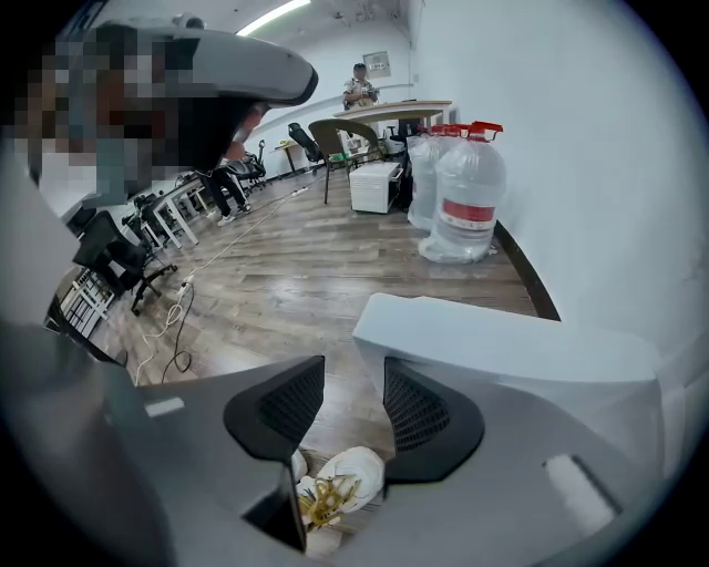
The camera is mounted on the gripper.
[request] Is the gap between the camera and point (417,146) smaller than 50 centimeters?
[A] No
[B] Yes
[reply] A
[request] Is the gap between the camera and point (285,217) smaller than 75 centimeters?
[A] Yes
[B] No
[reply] B
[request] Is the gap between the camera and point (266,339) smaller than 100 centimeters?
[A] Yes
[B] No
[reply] A
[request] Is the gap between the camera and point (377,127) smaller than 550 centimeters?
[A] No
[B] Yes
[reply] B
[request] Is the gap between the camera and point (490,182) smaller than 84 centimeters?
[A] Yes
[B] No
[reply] A
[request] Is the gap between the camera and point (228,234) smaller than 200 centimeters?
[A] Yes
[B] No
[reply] A
